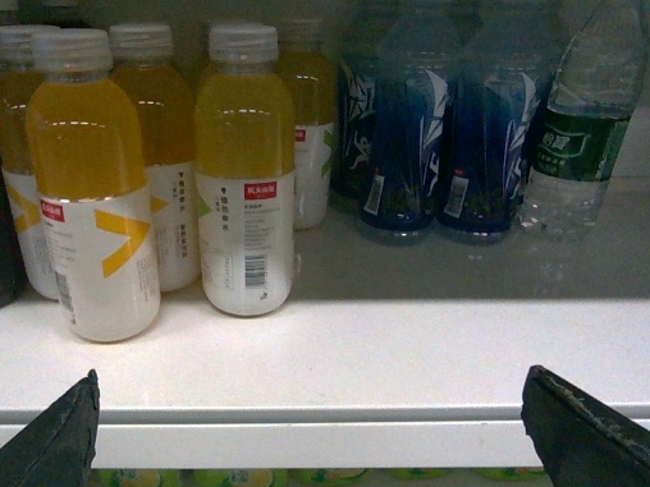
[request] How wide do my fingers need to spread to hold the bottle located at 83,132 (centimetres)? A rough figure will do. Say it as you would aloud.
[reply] six centimetres
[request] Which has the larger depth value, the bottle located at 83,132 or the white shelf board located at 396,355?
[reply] the white shelf board
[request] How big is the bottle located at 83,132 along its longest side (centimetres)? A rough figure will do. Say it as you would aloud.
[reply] eighteen centimetres
